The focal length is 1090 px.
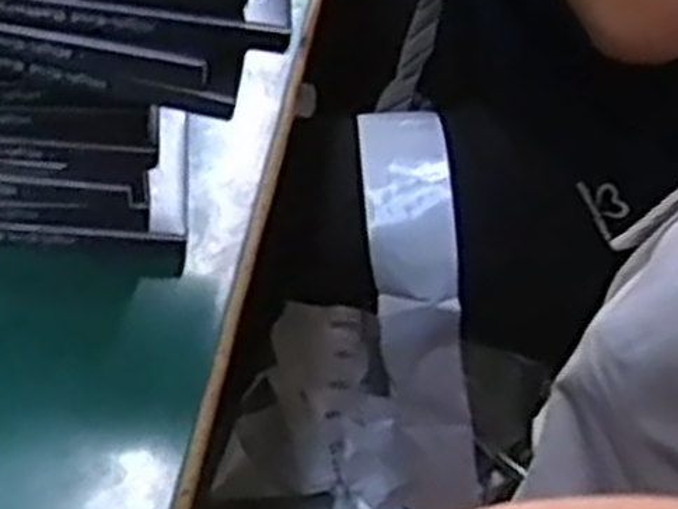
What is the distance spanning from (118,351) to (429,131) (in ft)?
1.609

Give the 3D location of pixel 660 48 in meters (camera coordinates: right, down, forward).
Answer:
(0.173, -0.114, 0.624)

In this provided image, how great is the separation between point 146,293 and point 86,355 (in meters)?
0.034

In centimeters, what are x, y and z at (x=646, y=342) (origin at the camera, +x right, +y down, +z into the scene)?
(11.4, 3.2, 44.4)

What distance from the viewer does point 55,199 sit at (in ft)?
1.333

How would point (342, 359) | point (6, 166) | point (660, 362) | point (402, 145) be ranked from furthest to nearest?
1. point (342, 359)
2. point (402, 145)
3. point (660, 362)
4. point (6, 166)

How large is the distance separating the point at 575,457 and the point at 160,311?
21.4cm

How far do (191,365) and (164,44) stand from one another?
0.421 ft

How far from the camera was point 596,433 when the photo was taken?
504 mm

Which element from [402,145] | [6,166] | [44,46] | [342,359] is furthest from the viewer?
[342,359]

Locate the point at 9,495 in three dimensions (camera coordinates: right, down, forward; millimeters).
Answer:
(-113, 83, 369)

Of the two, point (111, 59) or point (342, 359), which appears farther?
point (342, 359)

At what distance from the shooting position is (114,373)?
403mm

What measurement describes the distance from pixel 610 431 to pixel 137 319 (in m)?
0.208

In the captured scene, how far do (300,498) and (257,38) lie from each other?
0.958 metres

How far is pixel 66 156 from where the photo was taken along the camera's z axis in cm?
39.8

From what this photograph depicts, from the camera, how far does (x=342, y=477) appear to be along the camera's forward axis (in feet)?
4.078

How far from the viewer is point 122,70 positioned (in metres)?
0.348

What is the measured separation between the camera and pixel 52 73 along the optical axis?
1.155 ft

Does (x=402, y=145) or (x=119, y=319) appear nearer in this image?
(x=119, y=319)

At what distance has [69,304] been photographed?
41.2 cm

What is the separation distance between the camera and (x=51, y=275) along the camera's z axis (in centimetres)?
41.6

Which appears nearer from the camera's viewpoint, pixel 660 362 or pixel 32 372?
pixel 32 372
